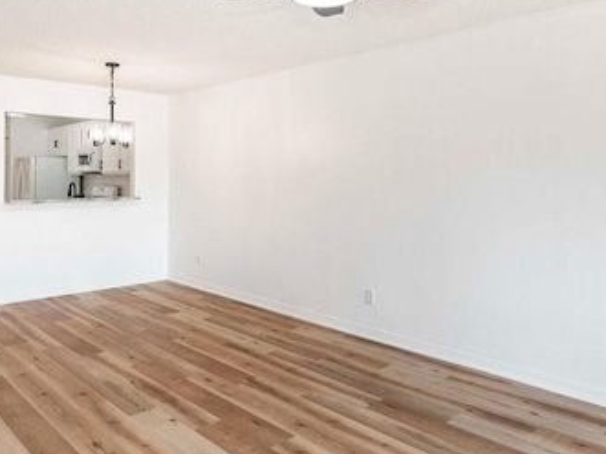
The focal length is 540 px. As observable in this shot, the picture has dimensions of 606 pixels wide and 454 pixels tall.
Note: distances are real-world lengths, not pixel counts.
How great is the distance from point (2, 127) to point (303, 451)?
483 cm

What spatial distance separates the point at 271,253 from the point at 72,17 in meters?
2.93

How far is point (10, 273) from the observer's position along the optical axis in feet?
18.8

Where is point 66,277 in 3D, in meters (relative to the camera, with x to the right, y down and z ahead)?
(-2.76, 0.59, 6.19)

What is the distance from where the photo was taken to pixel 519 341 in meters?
3.77

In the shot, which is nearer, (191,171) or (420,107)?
(420,107)

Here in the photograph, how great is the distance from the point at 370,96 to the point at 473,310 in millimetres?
1933

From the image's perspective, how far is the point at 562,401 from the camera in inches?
135

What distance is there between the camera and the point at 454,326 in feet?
13.5

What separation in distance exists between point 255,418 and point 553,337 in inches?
79.5

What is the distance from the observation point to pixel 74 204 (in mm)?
6242

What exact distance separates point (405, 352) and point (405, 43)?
96.5 inches

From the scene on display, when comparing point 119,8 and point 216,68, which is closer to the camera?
point 119,8

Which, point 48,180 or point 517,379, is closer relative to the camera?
point 517,379

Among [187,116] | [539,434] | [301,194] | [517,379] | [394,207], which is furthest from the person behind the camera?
[187,116]

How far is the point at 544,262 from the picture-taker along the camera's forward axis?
363cm

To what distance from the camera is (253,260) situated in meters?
5.83

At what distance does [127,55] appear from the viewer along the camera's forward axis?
464 centimetres

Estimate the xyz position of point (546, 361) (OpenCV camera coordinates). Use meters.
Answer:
(1.61, 0.89, 3.65)

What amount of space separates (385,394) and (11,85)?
4.96m

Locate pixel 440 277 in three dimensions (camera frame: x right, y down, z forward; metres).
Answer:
(1.05, 0.38, 4.19)

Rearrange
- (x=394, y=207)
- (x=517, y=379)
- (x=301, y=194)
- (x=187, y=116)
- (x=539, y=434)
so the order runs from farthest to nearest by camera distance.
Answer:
(x=187, y=116) > (x=301, y=194) > (x=394, y=207) > (x=517, y=379) > (x=539, y=434)

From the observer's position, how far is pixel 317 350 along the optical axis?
14.2 feet
